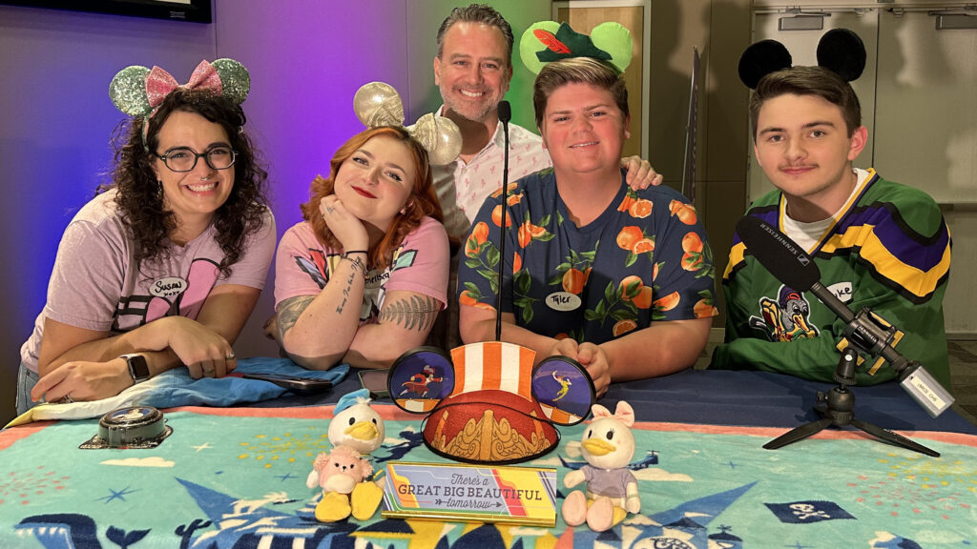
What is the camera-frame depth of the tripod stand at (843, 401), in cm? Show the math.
Opposite edges: (763, 445), (939, 453)
Physical size parallel to the image plane: about 29.3 cm
Apparent size = sqrt((939 - 763)^2 + (453 - 445)^2) = 176 px
Focal length: about 730 px
Depth = focal length * physical size / apparent size = 730 * 29.3 / 176 = 121.5 cm
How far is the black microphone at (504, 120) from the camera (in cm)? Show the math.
Opposite edges: (503, 99), (500, 340)
Physical size parallel to the image plane: about 38.3 cm
Apparent size = sqrt((503 - 500)^2 + (340 - 99)^2) = 241 px
Depth = focal length * physical size / apparent size = 730 * 38.3 / 241 = 116.0 cm
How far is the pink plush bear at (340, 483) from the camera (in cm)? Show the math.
Opposite edges: (308, 487), (382, 488)
Physical size parallel to the image plane: about 9.9 cm
Apparent size = sqrt((382 - 308)^2 + (488 - 487)^2) = 74 px
Depth = focal length * physical size / apparent size = 730 * 9.9 / 74 = 97.7 cm
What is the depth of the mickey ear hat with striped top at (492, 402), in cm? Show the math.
Opposite edges: (392, 401), (593, 384)
Physical size parallel to the image plane: about 30.4 cm
Apparent size = sqrt((593 - 392)^2 + (401 - 384)^2) = 202 px
Depth = focal length * physical size / apparent size = 730 * 30.4 / 202 = 109.9 cm
